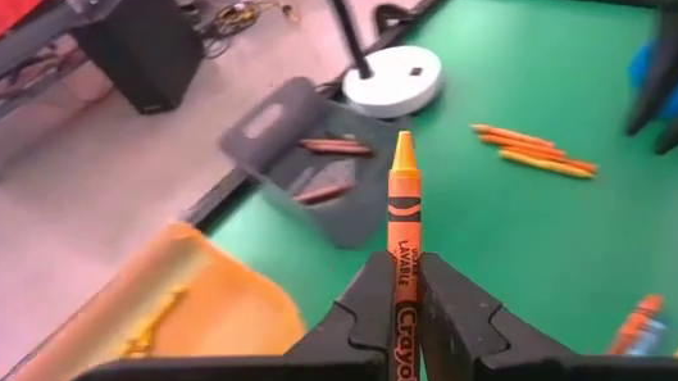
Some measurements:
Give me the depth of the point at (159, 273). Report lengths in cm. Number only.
45.3
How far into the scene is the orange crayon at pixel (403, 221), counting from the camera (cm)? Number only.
10.1
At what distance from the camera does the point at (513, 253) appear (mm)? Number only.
372
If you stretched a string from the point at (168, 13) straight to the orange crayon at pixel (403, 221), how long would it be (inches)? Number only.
108.0
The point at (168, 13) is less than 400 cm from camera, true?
yep
